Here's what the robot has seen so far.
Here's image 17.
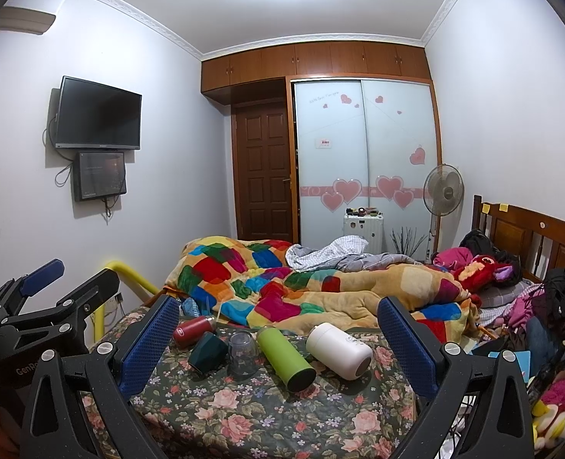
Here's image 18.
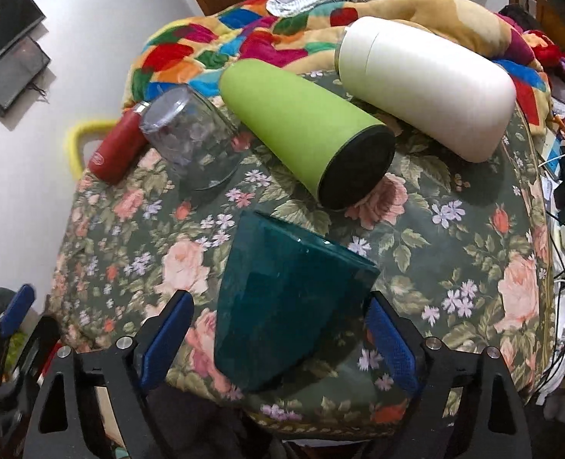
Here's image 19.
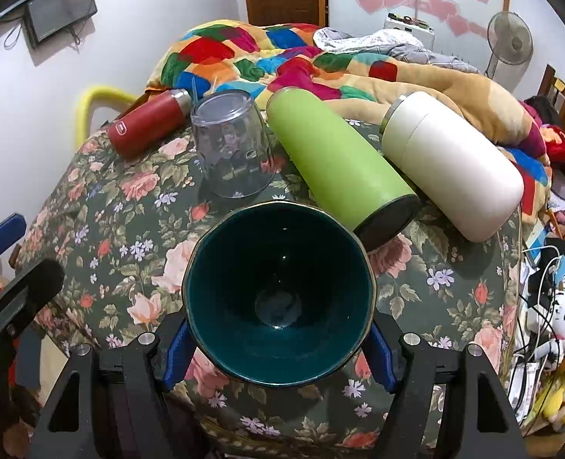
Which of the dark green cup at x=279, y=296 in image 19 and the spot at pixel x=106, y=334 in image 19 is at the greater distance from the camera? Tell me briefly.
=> The spot at pixel x=106, y=334 in image 19, by depth.
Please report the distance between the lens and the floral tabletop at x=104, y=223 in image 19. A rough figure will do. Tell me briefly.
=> 0.2 m from the camera.
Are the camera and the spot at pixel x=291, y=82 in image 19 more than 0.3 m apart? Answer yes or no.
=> Yes.
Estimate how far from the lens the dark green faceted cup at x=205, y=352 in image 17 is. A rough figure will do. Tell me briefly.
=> Estimated at 0.5 m.
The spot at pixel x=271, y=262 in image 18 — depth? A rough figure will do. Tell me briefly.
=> Close to 0.1 m.
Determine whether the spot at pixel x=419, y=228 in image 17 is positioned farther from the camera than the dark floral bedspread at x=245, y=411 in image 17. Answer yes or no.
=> Yes.
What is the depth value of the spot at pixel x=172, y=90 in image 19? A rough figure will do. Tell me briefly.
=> Approximately 0.3 m.
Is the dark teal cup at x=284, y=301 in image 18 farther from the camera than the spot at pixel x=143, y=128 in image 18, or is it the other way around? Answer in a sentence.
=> The spot at pixel x=143, y=128 in image 18, it's more distant.
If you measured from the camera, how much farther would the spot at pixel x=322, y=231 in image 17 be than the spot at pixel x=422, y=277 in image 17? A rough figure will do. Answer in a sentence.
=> My estimate is 1.7 m.
